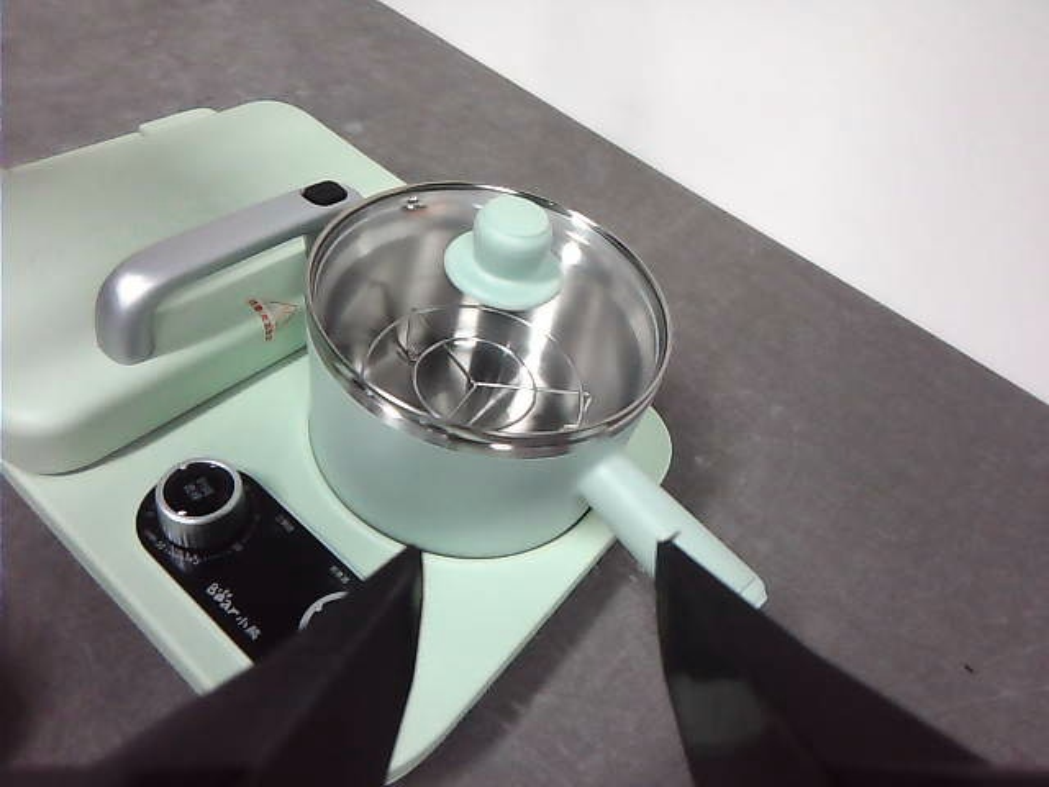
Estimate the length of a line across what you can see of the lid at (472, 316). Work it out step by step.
True span ~ 15.1 cm
Edge pixels: (307, 295), (668, 342)
Apparent span = sqrt((668 - 307)**2 + (342 - 295)**2) = 364 px
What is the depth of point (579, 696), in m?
0.359
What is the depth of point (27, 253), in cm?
34.5
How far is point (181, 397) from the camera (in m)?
0.335
